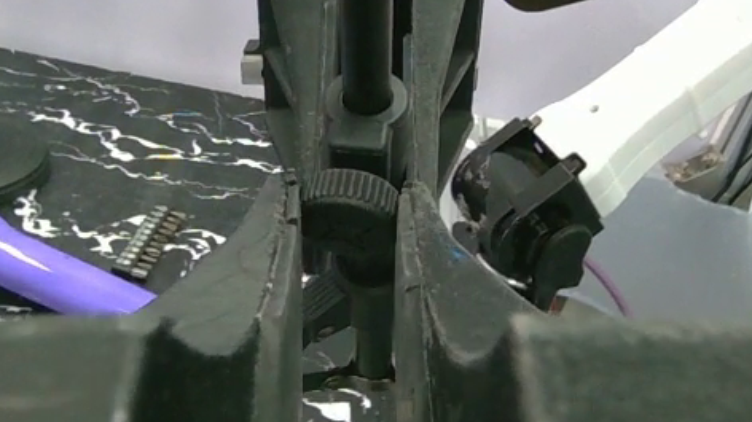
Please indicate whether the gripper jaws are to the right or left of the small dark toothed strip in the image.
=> right
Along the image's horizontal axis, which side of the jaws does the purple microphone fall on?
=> left
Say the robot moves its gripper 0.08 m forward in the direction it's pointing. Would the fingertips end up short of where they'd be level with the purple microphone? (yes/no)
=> Yes
